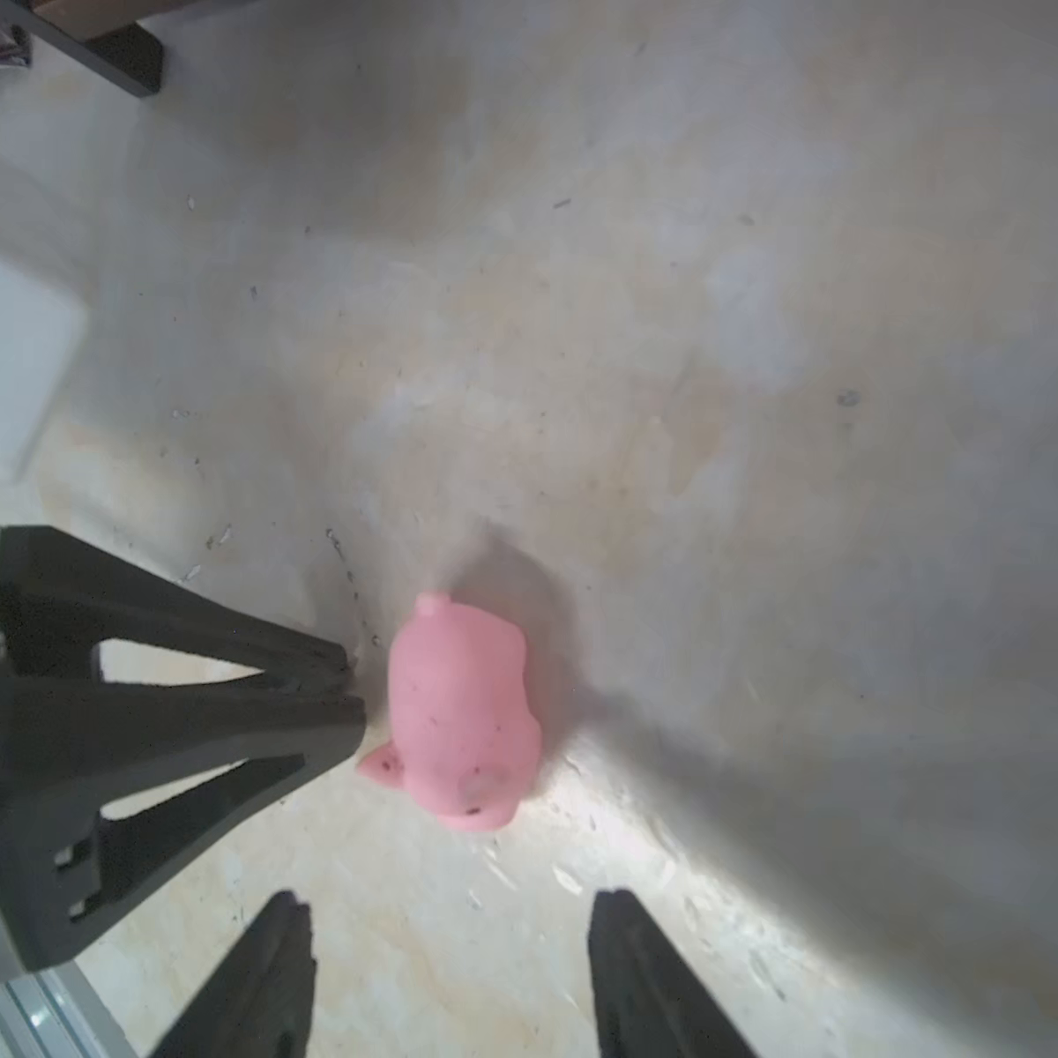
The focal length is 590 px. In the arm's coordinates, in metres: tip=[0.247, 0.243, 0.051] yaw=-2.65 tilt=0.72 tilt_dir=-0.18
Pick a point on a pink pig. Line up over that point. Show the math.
Pink pig: pixel (462, 751)
Spot straight below the gripper: (586, 801)
Offset right in the picture: about -0.016 m
Offset up in the picture: about 0.014 m
Picture right, in the arm's axes = (cos(yaw), sin(yaw)) = (cos(-2.65), sin(-2.65)) = (-0.882, -0.472)
Picture up, in the arm's axes = (-sin(yaw), cos(yaw)) = (0.472, -0.882)
Move = offset right * picture right + offset up * picture up = -0.016 * (-0.882, -0.472) + 0.014 * (0.472, -0.882) = (0.021, -0.005) m
New position = tip + move = (0.247, 0.243) + (0.021, -0.005) = (0.268, 0.238) m
Distance to move = sqrt(0.021^2 + (-0.005)^2) = 0.022 m
Lined up already (within 0.02 m)? 0.022 >= 0.02, so no
